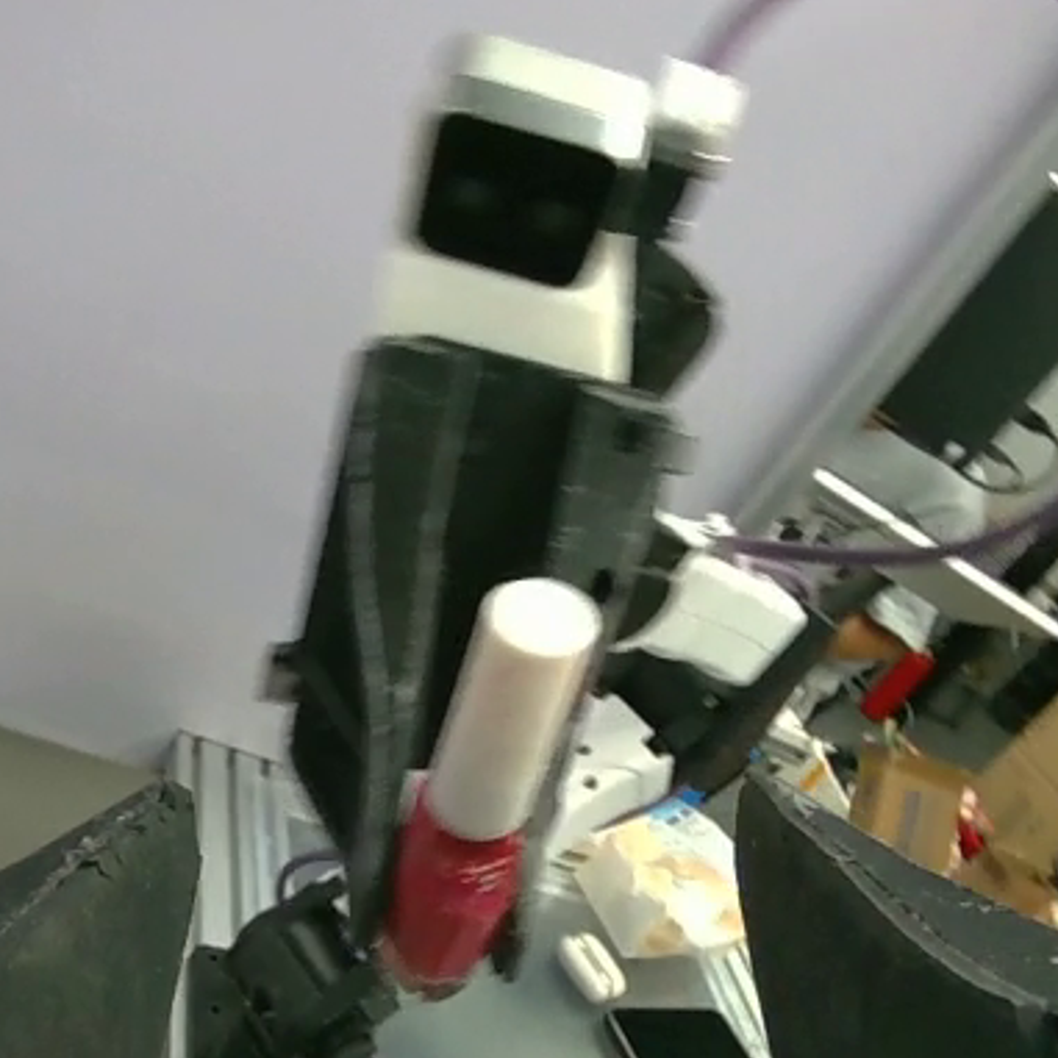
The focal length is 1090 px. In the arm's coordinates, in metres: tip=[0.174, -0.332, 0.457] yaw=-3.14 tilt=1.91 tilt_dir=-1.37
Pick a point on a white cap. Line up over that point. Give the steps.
White cap: pixel (534, 637)
Going straight down, the gripper lands at: (459, 799)
Offset right in the image ~ -0.002 m
Offset up in the image ~ 0.006 m
Image right, in the arm's axes = (cos(yaw), sin(yaw)) = (cos(-3.14), sin(-3.14)) = (-1.000, -0.002)
Image up, in the arm's axes = (-sin(yaw), cos(yaw)) = (0.002, -1.000)
Move = offset right * image right + offset up * image up = -0.002 * (-1.000, -0.002) + 0.006 * (0.002, -1.000) = (0.002, -0.006) m
Target = tip + move = (0.174, -0.332) + (0.002, -0.006) = (0.176, -0.338) m
Distance to move = sqrt(0.002**2 + (-0.006)**2) = 0.006 m
Lined up before moving (within 0.02 m)? 0.006 < 0.02, so yes
